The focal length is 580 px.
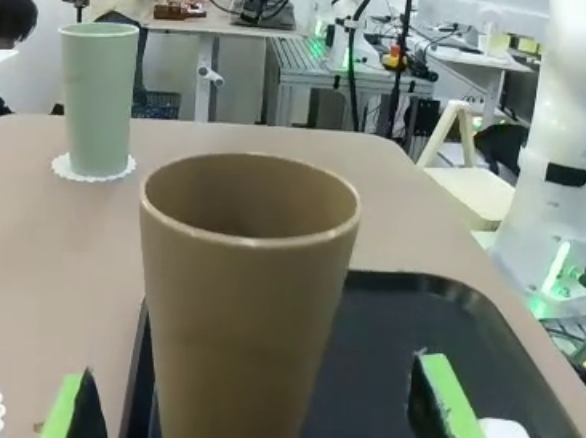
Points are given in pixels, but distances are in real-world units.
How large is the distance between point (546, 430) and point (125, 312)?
0.29 meters

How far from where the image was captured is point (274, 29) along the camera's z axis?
2039 mm

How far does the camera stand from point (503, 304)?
0.46 m

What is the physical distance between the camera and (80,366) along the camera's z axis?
341mm

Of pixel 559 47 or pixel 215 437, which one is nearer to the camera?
pixel 215 437

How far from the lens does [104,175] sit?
0.60 m

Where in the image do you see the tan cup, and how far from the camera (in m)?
(248, 323), 0.203 m

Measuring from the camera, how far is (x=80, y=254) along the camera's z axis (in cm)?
45.7

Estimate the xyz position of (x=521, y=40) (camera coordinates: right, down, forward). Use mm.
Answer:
(911, -692, 2107)

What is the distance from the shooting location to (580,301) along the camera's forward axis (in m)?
0.71

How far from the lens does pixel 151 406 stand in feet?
1.03

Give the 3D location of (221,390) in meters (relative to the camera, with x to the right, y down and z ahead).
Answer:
(-0.028, 0.068, 0.223)

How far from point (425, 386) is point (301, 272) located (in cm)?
8.5

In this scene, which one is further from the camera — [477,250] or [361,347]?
[477,250]

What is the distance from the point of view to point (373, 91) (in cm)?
207.1

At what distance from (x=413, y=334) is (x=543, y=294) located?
0.39 meters

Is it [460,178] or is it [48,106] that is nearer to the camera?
[460,178]

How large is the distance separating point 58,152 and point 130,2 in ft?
5.22
